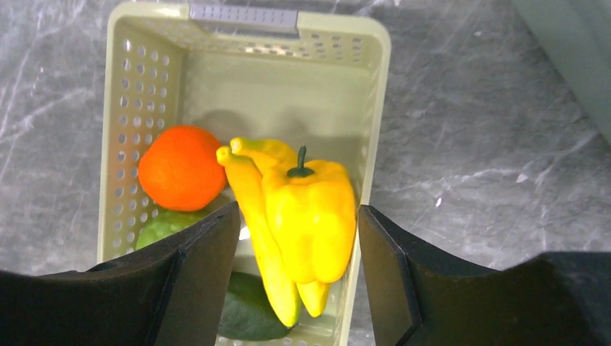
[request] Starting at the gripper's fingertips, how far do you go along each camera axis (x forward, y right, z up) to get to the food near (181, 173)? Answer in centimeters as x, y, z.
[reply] (10.5, -10.0, 1.7)
